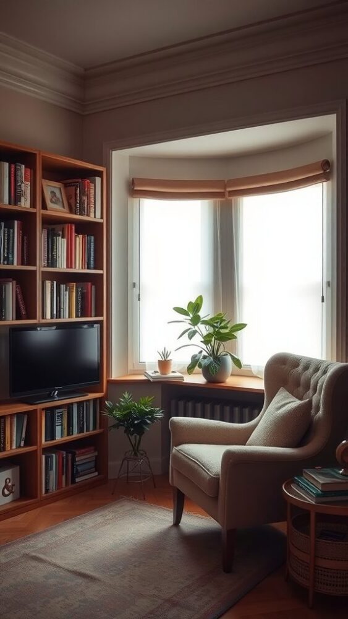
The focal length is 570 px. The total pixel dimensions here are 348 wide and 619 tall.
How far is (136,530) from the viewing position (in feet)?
10.6

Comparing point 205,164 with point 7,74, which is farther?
point 205,164

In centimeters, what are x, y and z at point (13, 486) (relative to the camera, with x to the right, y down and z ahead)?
(-101, 111, 362)

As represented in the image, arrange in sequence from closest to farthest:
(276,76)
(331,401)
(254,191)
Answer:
1. (331,401)
2. (276,76)
3. (254,191)

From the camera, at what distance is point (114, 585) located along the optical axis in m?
2.61

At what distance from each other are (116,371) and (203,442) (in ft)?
4.03

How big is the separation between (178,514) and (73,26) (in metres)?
3.01

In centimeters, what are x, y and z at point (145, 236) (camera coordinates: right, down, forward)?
(-23, -58, 458)

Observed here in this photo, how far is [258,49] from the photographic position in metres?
3.61

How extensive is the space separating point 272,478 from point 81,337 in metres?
1.74

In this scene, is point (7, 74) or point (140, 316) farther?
point (140, 316)

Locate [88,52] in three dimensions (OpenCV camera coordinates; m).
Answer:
(-0.58, -1.74, 3.90)

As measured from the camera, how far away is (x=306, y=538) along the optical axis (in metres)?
2.52

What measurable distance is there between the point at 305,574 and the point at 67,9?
3.26 meters

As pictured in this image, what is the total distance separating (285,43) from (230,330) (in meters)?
1.90

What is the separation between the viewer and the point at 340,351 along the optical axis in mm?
3420

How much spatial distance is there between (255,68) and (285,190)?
87 centimetres

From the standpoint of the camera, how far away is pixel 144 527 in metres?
3.29

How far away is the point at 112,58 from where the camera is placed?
4.00 metres

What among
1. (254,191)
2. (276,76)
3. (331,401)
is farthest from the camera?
(254,191)

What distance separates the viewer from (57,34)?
365cm

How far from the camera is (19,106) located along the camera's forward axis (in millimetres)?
3912

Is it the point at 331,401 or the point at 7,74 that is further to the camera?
the point at 7,74
